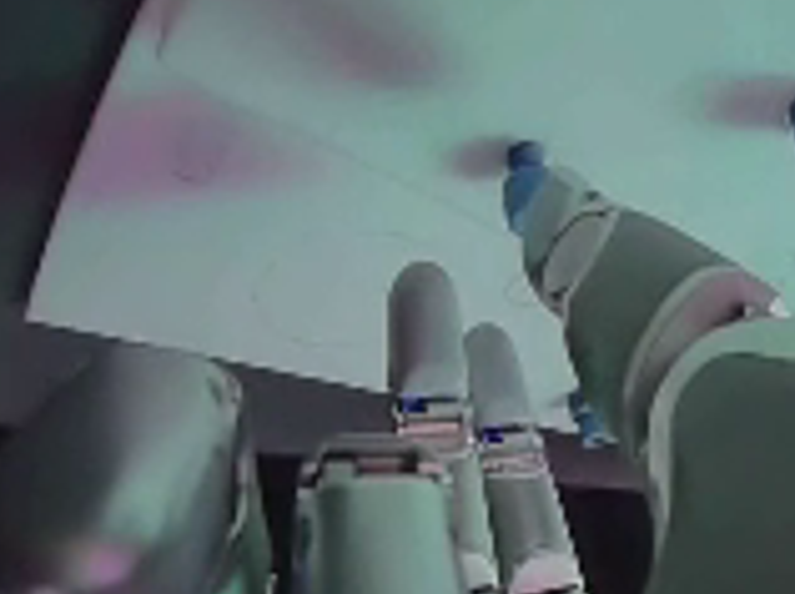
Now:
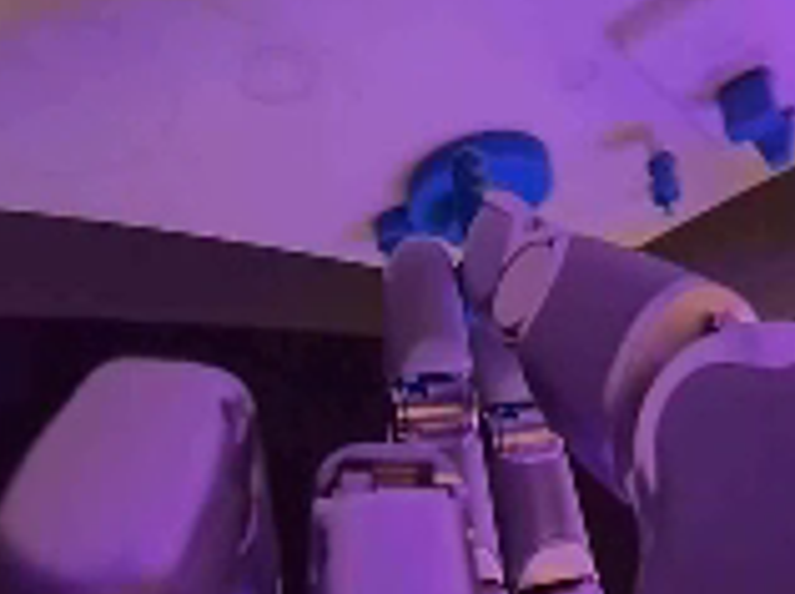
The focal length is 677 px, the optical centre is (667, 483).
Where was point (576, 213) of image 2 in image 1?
hidden
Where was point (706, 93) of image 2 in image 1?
out of view
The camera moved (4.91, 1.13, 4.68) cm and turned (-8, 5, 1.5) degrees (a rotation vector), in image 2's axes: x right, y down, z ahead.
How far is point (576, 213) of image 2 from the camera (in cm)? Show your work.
Match in image 1: hidden, so can't triangulate
Estimated depth ≈ 32.7 cm
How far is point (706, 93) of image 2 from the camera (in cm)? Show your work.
Match in image 1: out of view, so can't triangulate
Estimated depth ≈ 25.4 cm
